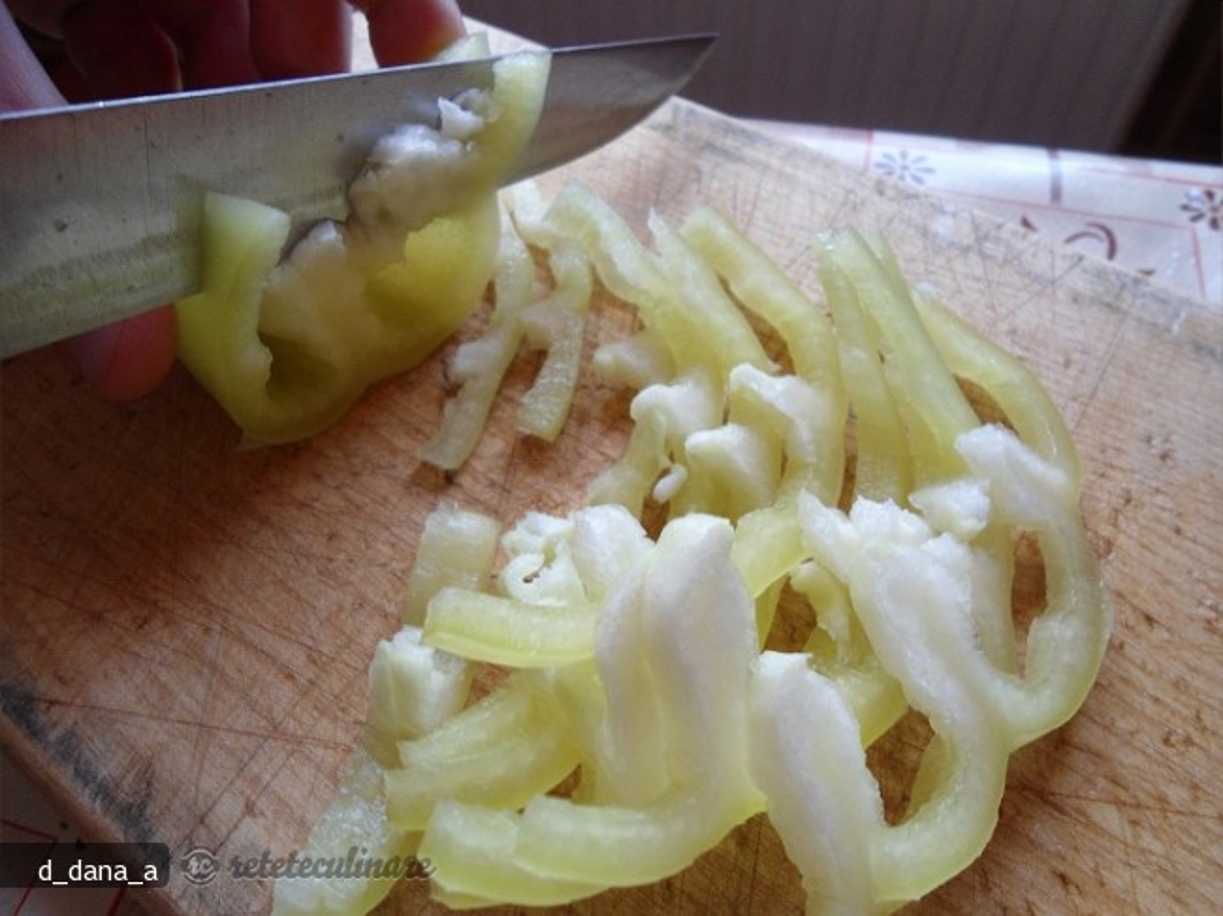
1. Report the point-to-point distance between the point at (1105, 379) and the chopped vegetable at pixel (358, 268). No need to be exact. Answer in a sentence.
The direct distance between the point at (1105, 379) and the chopped vegetable at pixel (358, 268) works out to 0.13 m.
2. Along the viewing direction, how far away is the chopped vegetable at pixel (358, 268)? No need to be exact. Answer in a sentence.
Seen from the camera, the chopped vegetable at pixel (358, 268) lies at a depth of 0.29 m.
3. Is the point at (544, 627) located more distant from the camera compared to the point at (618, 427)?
no
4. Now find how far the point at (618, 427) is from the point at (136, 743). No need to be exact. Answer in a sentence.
The point at (136, 743) and the point at (618, 427) sit about 0.09 m from each other.
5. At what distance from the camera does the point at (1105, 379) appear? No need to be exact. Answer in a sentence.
In camera coordinates, the point at (1105, 379) has a depth of 0.30 m.
